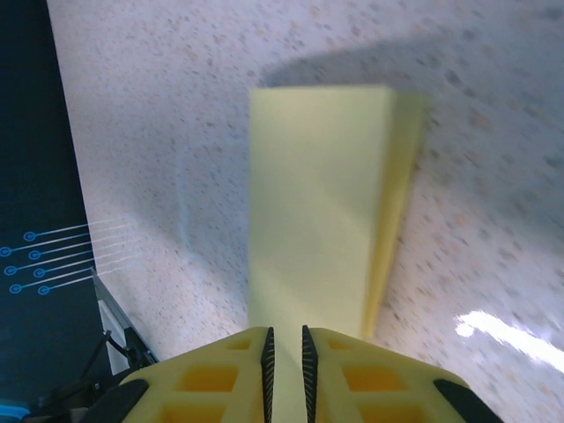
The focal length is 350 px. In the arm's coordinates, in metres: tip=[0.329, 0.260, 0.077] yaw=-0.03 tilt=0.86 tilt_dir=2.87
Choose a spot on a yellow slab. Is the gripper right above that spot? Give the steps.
Yellow slab: pixel (323, 166)
Where the gripper would land: (417, 269)
Offset right in the picture ≈ -0.027 m
Offset up in the picture ≈ 0.041 m
Picture right, in the arm's axes = (cos(yaw), sin(yaw)) = (cos(-0.03), sin(-0.03)) = (1.000, -0.030)
Picture up, in the arm's axes = (-sin(yaw), cos(yaw)) = (0.030, 1.000)
Move = offset right × picture right + offset up × picture up = -0.027 × (1.000, -0.030) + 0.041 × (0.030, 1.000) = (-0.026, 0.042) m
New position = tip + move = (0.329, 0.260) + (-0.026, 0.042) = (0.303, 0.302) m
Length of the move = √((-0.026)² + 0.042²) = 0.049 m
Lined up (within 0.02 m)? 0.049 ≥ 0.02, so no
